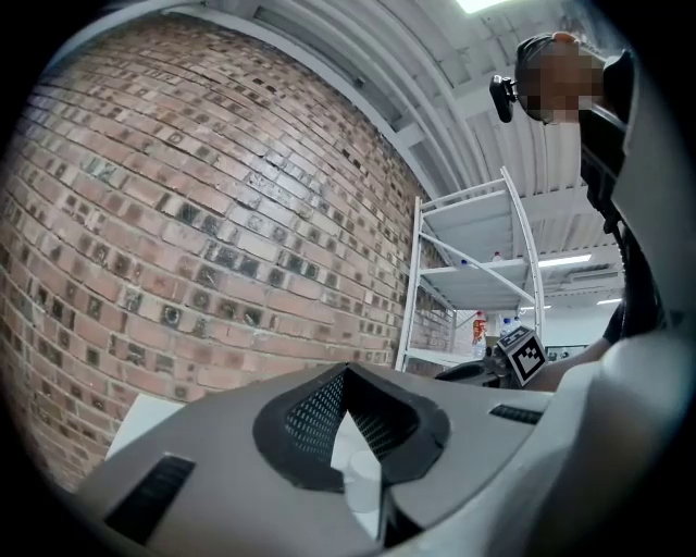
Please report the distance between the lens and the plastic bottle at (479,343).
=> 0.600 metres
